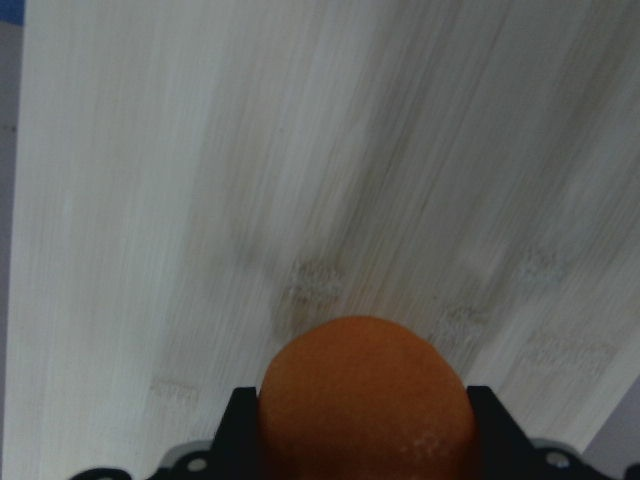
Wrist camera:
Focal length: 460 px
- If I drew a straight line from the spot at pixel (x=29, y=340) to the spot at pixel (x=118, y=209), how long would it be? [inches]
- 2.6 in
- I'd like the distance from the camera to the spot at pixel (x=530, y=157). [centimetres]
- 14.8 cm
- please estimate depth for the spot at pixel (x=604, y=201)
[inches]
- 6.1 in
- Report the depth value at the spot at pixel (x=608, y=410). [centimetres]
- 19.6 cm
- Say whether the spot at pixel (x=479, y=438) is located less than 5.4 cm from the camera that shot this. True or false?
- False
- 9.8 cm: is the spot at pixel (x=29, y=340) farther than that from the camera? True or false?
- True
